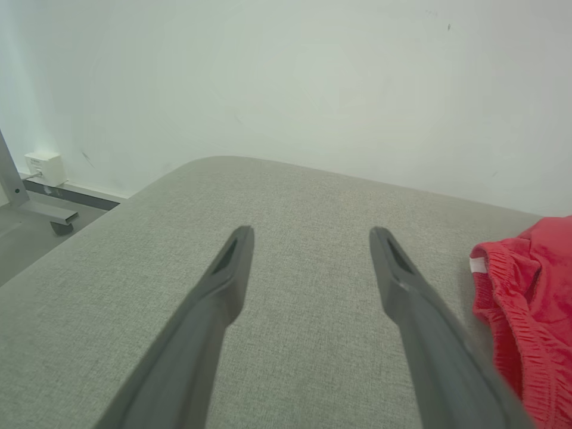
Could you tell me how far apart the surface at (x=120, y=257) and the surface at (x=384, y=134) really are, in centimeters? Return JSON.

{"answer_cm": 53.3}

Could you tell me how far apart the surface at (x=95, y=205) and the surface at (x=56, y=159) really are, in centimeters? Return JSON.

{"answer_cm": 17.9}

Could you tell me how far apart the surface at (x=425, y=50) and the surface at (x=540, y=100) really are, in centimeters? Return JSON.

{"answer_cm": 23.4}

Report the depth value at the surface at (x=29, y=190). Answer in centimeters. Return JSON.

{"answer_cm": 95.4}

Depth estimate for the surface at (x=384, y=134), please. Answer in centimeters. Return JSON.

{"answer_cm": 60.8}

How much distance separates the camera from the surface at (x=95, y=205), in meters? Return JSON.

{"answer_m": 0.914}

